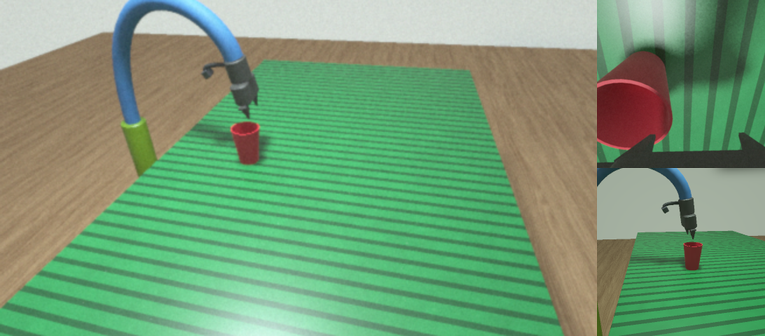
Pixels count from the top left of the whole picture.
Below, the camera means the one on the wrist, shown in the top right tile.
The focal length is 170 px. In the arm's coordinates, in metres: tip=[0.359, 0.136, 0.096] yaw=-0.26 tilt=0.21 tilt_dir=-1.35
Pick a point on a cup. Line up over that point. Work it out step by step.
Cup: pixel (628, 103)
Spot straight below the gripper: (688, 73)
Gap right in the picture ~ -0.084 m
Gap up in the picture ~ -0.018 m
Picture right, in the arm's axes = (cos(yaw), sin(yaw)) = (cos(-0.26), sin(-0.26)) = (0.966, -0.257)
Picture up, in the arm's axes = (-sin(yaw), cos(yaw)) = (0.257, 0.966)
Move = gap right * picture right + gap up * picture up = -0.084 * (0.966, -0.257) + (-0.018) * (0.257, 0.966) = (-0.086, 0.004) m
New position = tip + move = (0.359, 0.136) + (-0.086, 0.004) = (0.273, 0.140) m
Length of the move = sqrt((-0.086)**2 + 0.004**2) = 0.086 m
Already lined up (within 0.02 m)? 0.086 >= 0.02, so no
